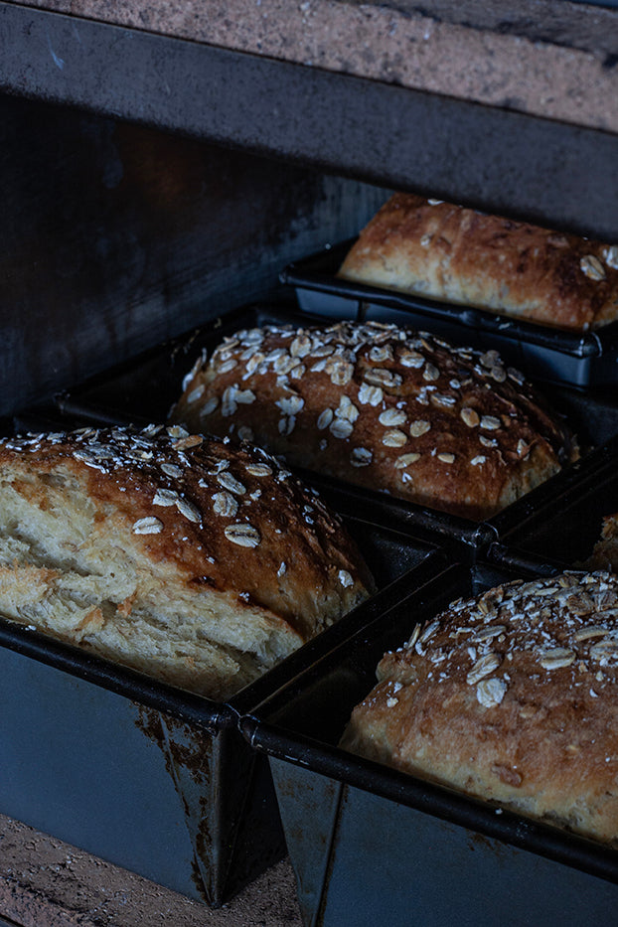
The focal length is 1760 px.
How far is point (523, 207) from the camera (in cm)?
56.8
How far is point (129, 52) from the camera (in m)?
0.630
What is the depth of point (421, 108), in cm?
57.4
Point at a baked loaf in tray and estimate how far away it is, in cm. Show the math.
Location: (383, 411)
Edge pixels: (192, 373), (573, 453)
Span in the image = sqrt((573 - 192)**2 + (453 - 373)**2) = 389 px
Actual span ~ 19.0 cm
Distance from the camera = focal length * actual span / span in the image = 1760 * 19.0 / 389 = 86.0 cm
